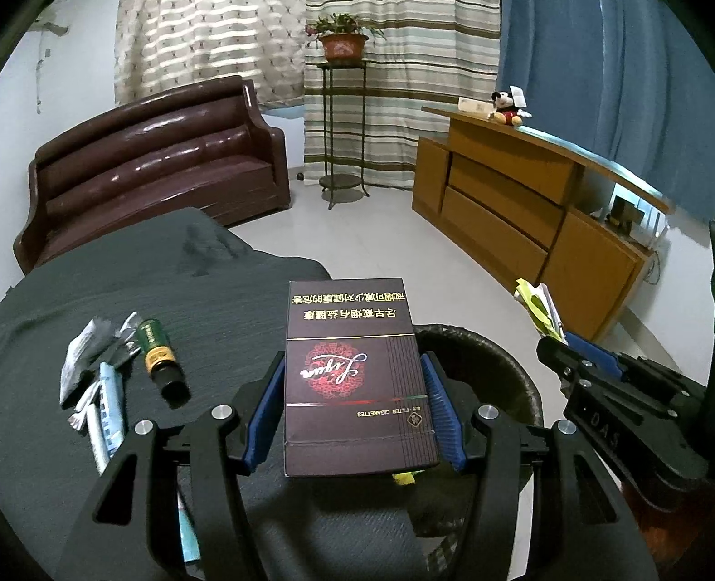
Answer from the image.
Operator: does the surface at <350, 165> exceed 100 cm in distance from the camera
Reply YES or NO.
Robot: YES
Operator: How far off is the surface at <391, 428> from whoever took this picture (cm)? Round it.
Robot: 9
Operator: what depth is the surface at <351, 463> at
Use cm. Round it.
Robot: 8
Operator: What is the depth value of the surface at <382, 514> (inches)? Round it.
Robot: 4
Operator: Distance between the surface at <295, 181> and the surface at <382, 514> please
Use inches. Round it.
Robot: 91
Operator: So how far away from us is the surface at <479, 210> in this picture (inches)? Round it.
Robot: 45
